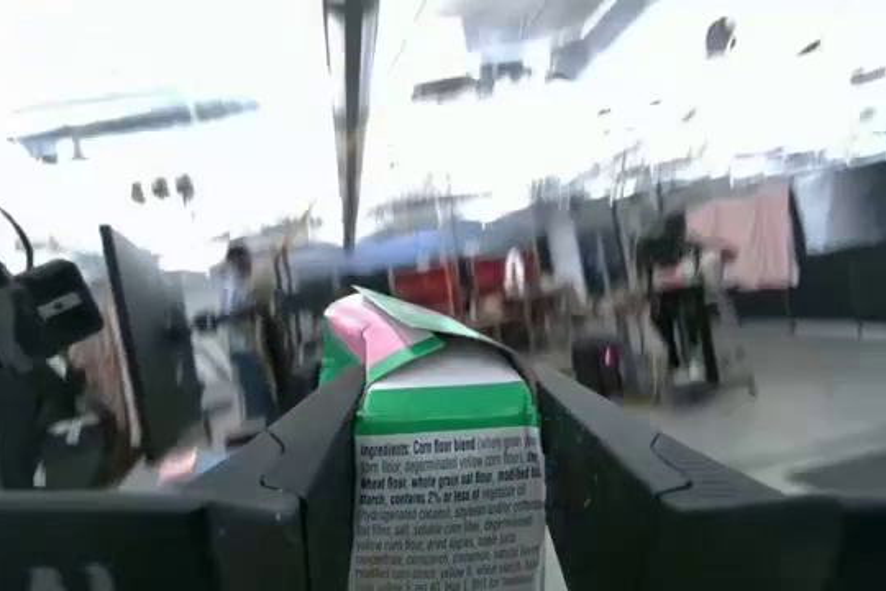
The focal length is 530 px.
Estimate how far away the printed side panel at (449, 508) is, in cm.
8.8
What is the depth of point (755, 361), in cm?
463.7
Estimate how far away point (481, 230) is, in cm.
491.0
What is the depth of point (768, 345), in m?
5.058
